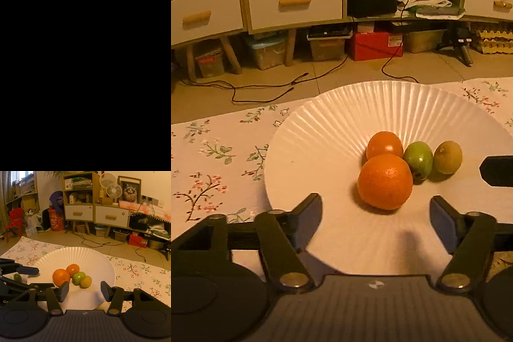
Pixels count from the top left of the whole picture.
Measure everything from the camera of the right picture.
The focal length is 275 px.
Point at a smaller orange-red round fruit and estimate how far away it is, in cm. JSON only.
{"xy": [384, 145], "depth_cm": 22.6}
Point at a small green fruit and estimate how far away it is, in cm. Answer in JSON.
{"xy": [418, 159], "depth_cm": 22.4}
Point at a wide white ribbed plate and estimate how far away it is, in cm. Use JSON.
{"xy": [318, 121], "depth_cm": 24.5}
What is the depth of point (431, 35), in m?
1.20
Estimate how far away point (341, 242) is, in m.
0.16
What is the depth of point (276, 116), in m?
0.29
